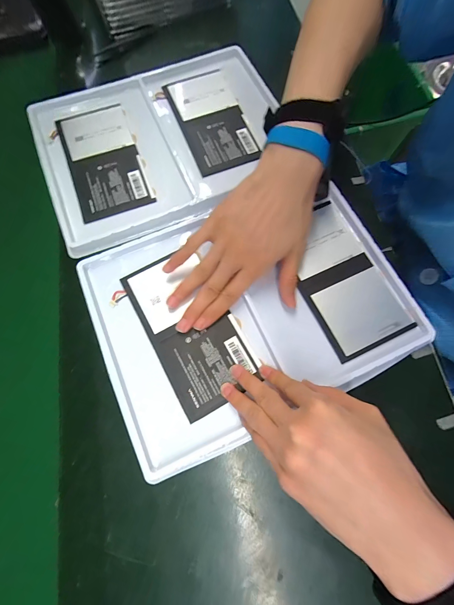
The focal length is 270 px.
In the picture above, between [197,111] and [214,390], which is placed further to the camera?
[197,111]

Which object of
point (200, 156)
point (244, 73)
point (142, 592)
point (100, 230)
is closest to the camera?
point (142, 592)

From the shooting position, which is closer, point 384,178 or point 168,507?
point 168,507

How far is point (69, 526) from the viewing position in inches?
9.43

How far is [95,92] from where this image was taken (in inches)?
14.82

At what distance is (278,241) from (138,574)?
32.2cm

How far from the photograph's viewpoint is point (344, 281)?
0.300 meters

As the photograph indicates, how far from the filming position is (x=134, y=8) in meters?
0.401

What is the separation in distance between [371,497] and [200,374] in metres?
0.167

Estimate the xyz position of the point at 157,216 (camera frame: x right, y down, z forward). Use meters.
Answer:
(-0.082, -0.102, 0.318)

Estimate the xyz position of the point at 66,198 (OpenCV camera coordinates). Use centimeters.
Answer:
(-19.7, -12.7, 32.7)

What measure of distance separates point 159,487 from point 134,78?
51.0 cm

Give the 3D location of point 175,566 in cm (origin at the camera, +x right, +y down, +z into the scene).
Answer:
(-4.5, 23.0, 23.3)

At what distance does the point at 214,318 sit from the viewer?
0.921 ft

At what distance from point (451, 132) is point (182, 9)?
17.89 inches

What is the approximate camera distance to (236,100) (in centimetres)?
37.7

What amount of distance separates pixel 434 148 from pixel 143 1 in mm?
461

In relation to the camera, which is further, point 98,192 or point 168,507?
point 98,192

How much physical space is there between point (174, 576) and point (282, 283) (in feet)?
0.926

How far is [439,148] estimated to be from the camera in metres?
0.258

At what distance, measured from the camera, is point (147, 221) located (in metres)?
0.316

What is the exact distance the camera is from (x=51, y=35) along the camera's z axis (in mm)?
396

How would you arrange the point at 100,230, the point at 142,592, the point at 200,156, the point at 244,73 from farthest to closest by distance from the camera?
the point at 244,73 > the point at 200,156 > the point at 100,230 > the point at 142,592
